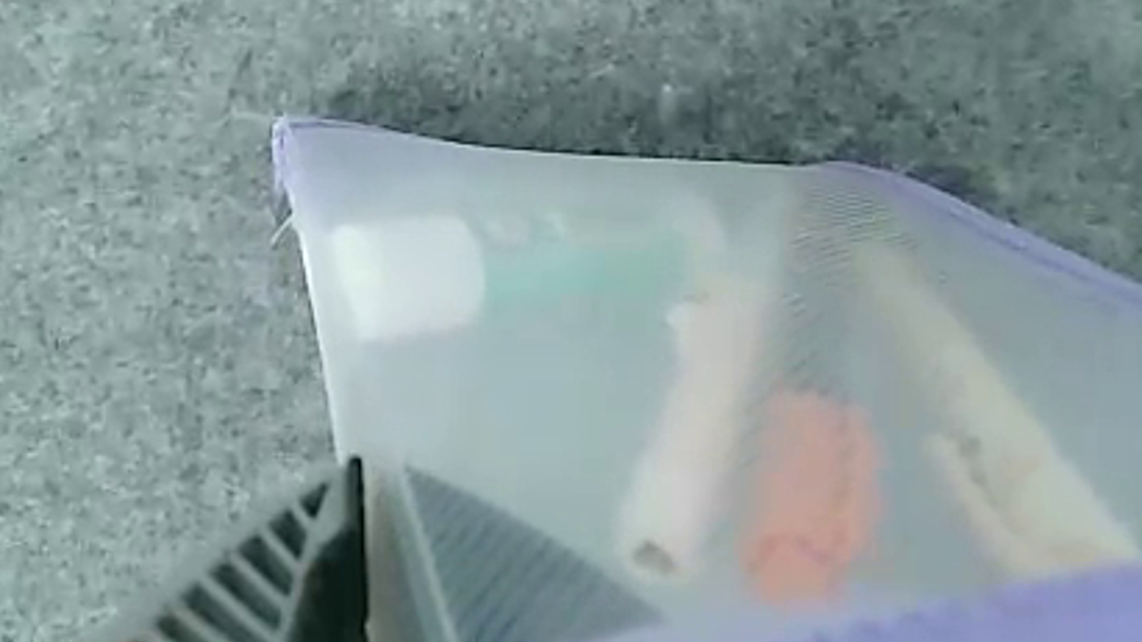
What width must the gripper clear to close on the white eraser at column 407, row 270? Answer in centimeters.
2.9 cm
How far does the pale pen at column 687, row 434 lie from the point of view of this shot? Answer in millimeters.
248 mm
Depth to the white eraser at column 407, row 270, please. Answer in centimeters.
25.4 cm
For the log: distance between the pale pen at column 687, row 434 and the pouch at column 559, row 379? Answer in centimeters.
2.8 cm
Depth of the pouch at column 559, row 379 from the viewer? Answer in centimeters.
25.2 cm
